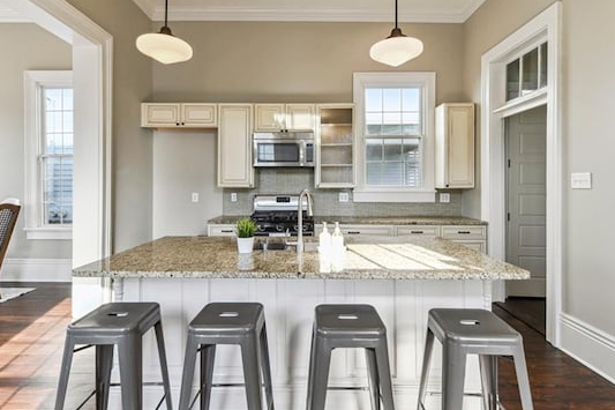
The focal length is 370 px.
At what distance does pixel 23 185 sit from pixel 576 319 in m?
6.14

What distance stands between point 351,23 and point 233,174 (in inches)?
94.3

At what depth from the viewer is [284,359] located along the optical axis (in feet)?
6.61

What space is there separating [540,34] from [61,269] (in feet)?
19.5

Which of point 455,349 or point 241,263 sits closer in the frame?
point 455,349

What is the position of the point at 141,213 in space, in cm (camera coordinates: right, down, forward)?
(-194, 9, 432)

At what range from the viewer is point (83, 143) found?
3.37 meters

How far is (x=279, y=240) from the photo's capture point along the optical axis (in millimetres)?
2455

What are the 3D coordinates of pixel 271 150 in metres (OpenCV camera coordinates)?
(-0.42, -0.63, 4.30)

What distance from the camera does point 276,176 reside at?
15.4 feet

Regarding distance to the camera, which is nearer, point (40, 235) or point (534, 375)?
point (534, 375)

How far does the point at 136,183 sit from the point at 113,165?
57cm

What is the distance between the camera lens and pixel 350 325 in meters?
1.58

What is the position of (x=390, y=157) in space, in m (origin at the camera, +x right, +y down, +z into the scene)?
(1.06, -0.61, 4.76)

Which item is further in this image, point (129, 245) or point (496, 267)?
point (129, 245)

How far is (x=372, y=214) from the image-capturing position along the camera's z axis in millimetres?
4745

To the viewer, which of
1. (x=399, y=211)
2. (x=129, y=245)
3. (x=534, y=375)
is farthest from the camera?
(x=399, y=211)

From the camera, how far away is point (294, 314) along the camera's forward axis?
6.58 ft

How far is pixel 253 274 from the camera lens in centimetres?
160

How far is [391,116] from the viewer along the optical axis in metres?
4.75

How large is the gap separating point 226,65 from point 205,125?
2.93ft

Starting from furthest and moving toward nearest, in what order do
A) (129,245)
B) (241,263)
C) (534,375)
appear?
1. (129,245)
2. (534,375)
3. (241,263)

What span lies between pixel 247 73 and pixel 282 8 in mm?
873
